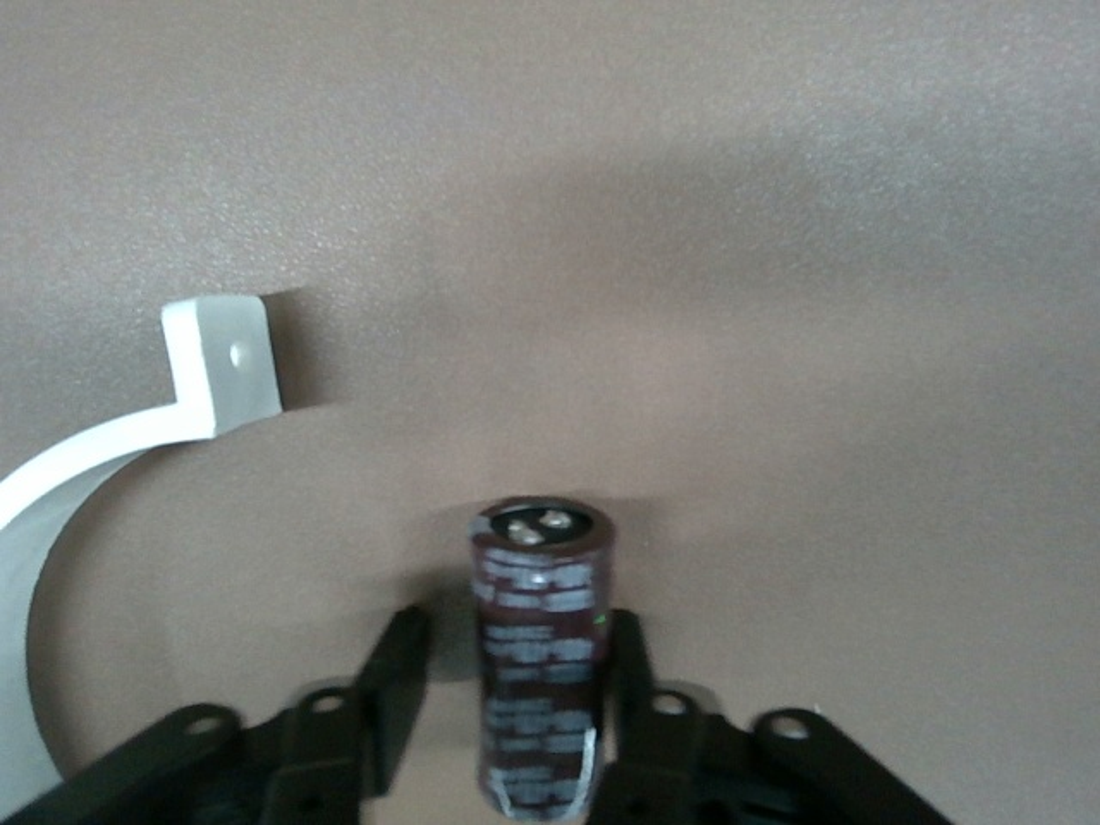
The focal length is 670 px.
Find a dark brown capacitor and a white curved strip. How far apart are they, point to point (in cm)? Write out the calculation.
Dark brown capacitor: pixel (542, 645), depth ≈ 12.7 cm
White curved strip: pixel (69, 473), depth ≈ 12.2 cm
Gap across the image ≈ 9.3 cm
Depth gap = 12.7 − 12.2 = 0.5 cm
Total distance = √(gap across the image² + depth gap²) = √(9.3² + 0.5²) = 9.3 cm
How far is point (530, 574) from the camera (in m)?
0.123
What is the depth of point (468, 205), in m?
0.134
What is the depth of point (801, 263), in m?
0.135
